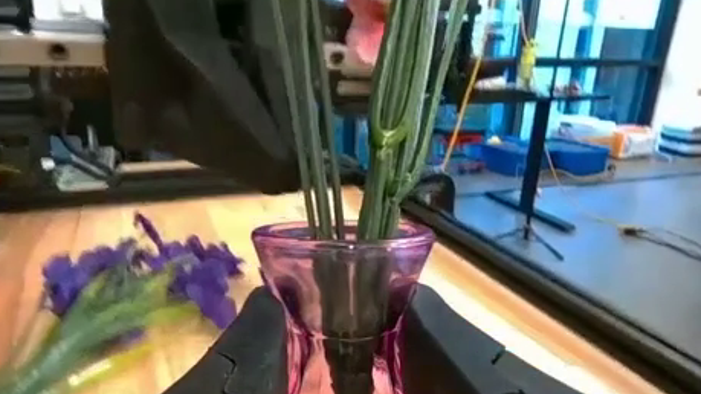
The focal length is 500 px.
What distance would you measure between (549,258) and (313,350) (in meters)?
2.65

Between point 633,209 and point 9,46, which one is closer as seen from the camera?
point 9,46

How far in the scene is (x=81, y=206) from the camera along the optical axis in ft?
1.62

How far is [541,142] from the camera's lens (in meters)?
3.06

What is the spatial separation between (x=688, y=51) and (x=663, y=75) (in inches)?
10.07

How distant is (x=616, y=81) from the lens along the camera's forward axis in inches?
192.98

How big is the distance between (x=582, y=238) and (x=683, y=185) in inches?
63.72

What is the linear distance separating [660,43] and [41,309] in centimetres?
570.7

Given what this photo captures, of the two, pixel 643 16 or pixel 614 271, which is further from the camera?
pixel 643 16

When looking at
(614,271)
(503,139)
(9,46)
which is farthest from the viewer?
(503,139)

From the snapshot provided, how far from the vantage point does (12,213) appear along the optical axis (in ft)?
1.53

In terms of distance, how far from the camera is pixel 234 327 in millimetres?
81

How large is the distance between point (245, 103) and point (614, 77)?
17.894 ft

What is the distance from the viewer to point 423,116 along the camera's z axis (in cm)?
10.3

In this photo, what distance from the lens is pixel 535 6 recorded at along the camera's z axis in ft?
14.13

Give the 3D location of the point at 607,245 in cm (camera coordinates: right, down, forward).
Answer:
(135.5, 26.1, 274.9)

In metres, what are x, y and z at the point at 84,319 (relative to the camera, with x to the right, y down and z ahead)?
(-0.145, 0.067, 0.255)

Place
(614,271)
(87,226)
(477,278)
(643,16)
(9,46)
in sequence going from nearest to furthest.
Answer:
(9,46) < (477,278) < (87,226) < (614,271) < (643,16)

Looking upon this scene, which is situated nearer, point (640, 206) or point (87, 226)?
point (87, 226)

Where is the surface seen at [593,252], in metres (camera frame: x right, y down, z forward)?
(1.238, 0.291, 2.647)

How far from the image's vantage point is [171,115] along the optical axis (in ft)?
0.52

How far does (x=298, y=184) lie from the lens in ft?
0.40

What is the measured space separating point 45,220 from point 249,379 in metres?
0.48
